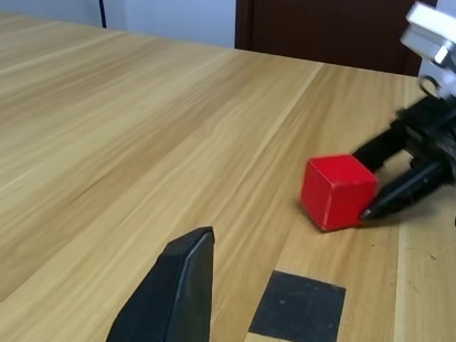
The red block seen at (340, 185) lies at roughly 0.312 metres from the camera.
Width-wise, the red block seen at (340, 185) comes in at 0.056 metres.
